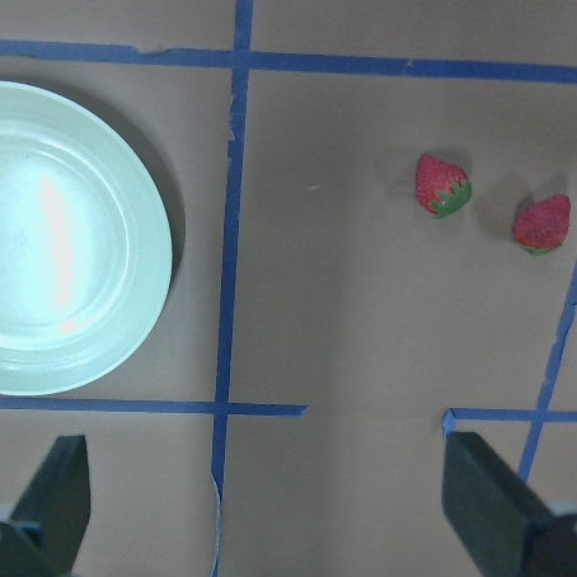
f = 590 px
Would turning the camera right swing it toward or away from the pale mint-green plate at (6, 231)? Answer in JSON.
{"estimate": "away from"}
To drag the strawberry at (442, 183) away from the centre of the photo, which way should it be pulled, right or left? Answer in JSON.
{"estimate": "right"}
